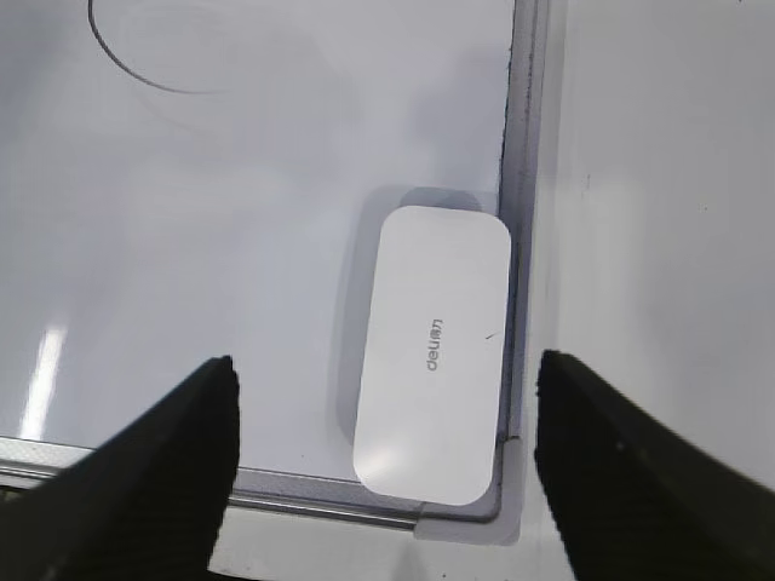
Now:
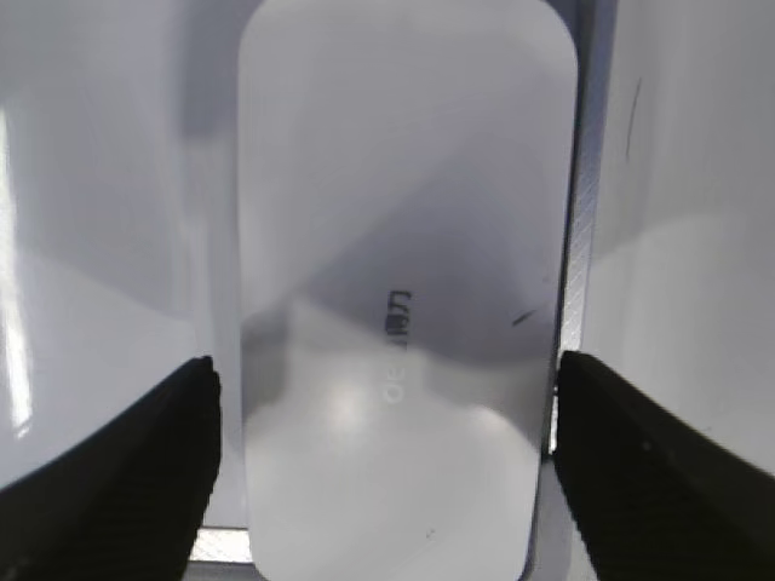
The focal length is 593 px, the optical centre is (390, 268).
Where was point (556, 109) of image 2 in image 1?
[504, 253]
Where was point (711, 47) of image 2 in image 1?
[581, 246]
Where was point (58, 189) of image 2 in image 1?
[278, 283]
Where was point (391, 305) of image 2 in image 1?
[433, 325]
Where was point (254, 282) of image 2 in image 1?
[376, 312]
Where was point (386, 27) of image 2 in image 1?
[439, 219]
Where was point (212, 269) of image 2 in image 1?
[343, 326]
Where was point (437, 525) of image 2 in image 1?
[447, 444]
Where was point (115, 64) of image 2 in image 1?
[317, 232]
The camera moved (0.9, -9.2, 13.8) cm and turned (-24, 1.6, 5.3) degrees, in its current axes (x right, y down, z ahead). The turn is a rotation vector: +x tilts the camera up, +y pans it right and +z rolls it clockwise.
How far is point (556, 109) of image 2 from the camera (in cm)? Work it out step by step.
Same point in image 1: (504, 253)
Lens distortion: small
With the camera's turn undone = (504, 253) rotated by (24, -1.6, -5.3) degrees = (484, -25)
Disparity in y = -25 - 109 = -134 px
Pixels from centre = -25 - 268 = -293 px
Depth = (focal length * move down - pixels from centre * move ahead) / disparity = (593 * (-9.2) - (-293) * 13.8) / (-134) = (-5455.6 - (-4043.4)) / (-134) = -1412.2 / (-134) = 10.5 cm
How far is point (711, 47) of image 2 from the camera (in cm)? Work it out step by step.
Same point in image 1: (581, 246)
Lens distortion: small
With the camera's turn undone = (581, 246) rotated by (24, -1.6, -5.3) degrees = (569, -41)
Disparity in x = 569 - 711 = -142 px
Pixels from centre = 569 - 390 = 179 px
Depth = (focal length * move right - pixels from centre * move ahead) / disparity = (593 * 0.9 - 179 * 13.8) / (-142) = (533.7 - 2470.2) / (-142) = -1936.5 / (-142) = 13.6 cm
